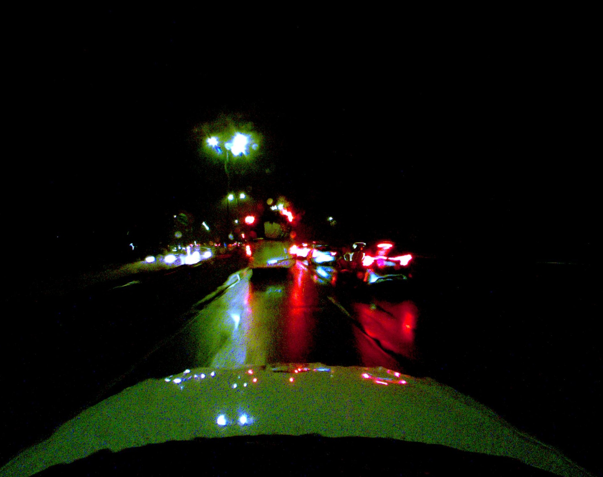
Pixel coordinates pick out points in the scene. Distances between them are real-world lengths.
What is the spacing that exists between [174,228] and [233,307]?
619 centimetres

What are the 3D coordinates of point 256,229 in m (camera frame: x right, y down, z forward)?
(-2.18, -0.45, 15.03)

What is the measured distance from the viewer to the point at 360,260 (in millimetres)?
9809

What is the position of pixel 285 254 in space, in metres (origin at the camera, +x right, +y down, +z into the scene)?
(-0.76, 0.76, 15.14)

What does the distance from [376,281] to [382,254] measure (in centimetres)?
87

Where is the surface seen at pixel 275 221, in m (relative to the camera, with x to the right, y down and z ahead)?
(-1.27, -0.81, 15.12)

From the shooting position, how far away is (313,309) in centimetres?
724

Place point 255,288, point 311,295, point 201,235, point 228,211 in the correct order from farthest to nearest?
point 228,211 → point 255,288 → point 201,235 → point 311,295

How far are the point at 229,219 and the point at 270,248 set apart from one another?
40.7 feet

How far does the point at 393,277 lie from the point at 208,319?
5.77 m

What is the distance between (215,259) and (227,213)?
25.6 ft

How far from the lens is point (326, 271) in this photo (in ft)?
70.6

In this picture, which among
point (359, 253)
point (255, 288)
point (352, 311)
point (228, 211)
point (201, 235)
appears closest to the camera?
point (352, 311)

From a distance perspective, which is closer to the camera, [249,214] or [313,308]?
[313,308]

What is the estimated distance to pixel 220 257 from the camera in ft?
71.1

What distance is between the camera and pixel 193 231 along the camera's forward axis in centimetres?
1254

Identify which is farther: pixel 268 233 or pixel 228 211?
pixel 228 211

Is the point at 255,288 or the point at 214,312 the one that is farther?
the point at 255,288

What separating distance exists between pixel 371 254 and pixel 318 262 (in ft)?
38.9

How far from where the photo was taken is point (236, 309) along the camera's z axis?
7.31 meters

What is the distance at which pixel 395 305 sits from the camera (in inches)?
301

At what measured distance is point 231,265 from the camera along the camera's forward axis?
20.0 m

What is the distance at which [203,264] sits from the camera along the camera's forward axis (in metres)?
14.1
